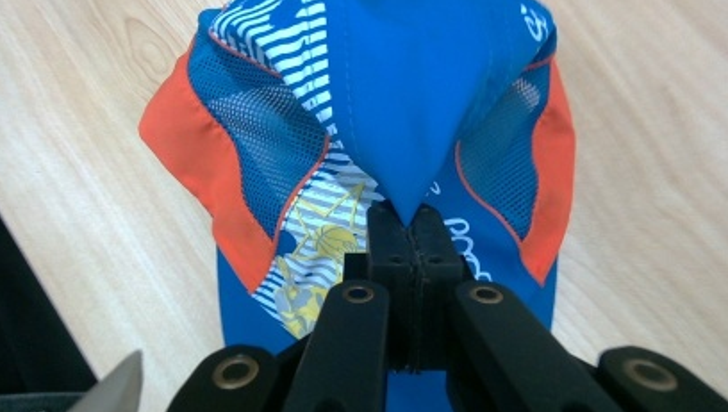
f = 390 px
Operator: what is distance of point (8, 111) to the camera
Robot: around 24.3 cm
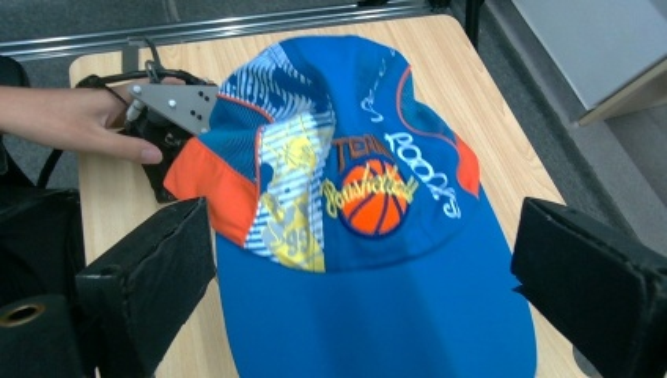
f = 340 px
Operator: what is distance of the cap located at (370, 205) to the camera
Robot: around 14.0 cm
